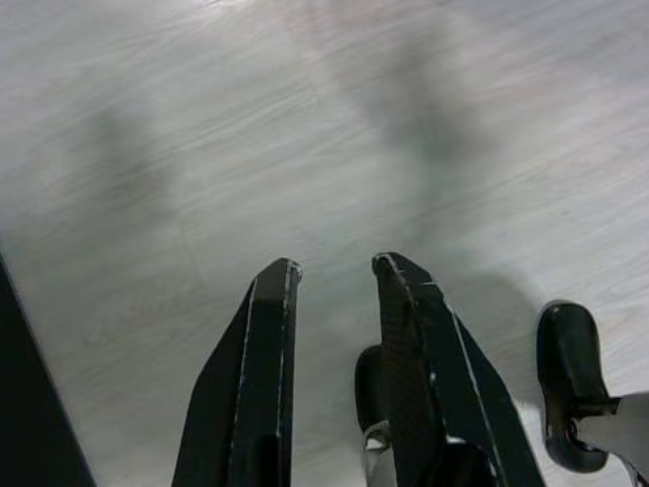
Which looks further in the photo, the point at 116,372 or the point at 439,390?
the point at 116,372

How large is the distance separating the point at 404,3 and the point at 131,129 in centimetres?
39.7

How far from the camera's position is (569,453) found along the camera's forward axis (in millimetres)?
638

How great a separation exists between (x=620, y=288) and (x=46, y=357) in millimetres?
731

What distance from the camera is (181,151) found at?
0.692 m

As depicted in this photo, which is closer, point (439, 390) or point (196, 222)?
point (439, 390)

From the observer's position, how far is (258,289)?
0.092m

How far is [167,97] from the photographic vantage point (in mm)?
695

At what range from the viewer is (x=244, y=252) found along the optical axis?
0.685 meters

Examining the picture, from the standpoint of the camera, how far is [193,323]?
682 millimetres

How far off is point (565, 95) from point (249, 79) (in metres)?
0.406

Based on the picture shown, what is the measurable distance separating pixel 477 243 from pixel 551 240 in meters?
0.091

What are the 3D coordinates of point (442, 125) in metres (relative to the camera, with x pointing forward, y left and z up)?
(0.685, -0.151, 0.152)

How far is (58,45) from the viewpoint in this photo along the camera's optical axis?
70.0 centimetres

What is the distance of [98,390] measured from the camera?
680 mm

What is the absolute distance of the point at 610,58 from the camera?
682 mm

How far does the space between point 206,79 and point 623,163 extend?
0.543 m

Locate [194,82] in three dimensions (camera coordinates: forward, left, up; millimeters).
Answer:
(695, 173, 215)

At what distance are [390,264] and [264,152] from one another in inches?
23.81

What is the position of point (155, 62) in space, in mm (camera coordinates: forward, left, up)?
(697, 227, 243)
